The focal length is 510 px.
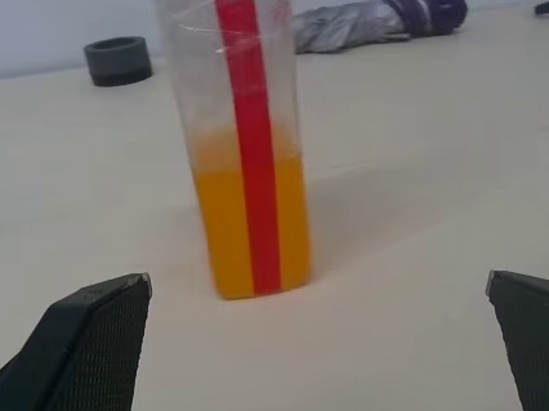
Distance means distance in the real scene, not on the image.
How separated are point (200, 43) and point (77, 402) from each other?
0.125 meters

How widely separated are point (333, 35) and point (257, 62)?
0.392 metres

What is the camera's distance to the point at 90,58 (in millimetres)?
514

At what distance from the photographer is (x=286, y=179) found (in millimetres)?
186

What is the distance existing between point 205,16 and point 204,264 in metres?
0.109

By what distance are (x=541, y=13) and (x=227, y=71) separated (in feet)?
1.840

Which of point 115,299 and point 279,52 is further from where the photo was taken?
point 279,52

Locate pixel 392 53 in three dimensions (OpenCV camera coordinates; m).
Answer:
(0.117, -0.150, 0.516)

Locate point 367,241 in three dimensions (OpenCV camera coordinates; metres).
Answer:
(0.043, 0.017, 0.231)

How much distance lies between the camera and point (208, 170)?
7.15 inches

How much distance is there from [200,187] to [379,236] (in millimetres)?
91

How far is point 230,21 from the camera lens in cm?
16.1

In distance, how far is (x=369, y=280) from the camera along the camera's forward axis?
0.682 ft

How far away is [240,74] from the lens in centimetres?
16.8

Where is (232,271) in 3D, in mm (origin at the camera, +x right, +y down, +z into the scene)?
(-16, 26, 200)

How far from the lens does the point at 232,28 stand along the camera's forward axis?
6.38 inches

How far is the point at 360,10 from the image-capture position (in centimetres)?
53.9

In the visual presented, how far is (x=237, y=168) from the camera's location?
0.595 ft
